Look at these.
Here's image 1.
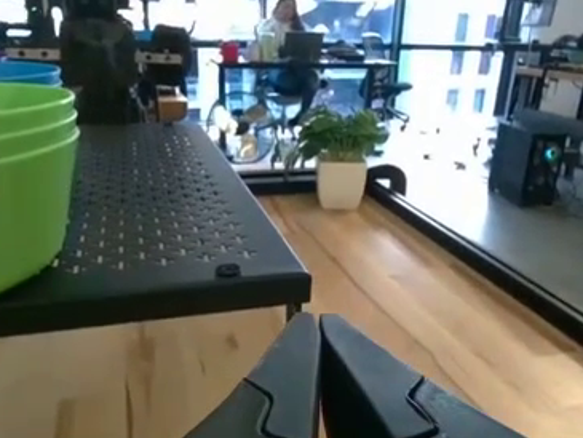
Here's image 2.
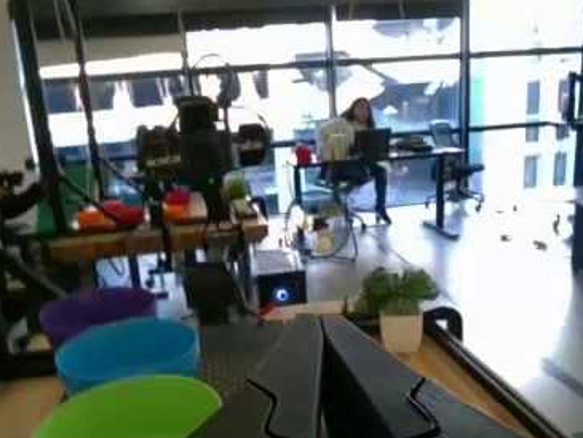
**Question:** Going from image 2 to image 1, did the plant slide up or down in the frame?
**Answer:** up

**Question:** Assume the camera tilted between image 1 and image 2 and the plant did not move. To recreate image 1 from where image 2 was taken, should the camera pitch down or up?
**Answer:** down

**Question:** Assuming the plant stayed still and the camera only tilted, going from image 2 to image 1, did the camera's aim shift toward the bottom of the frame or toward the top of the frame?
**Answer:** toward the bottom of the frame

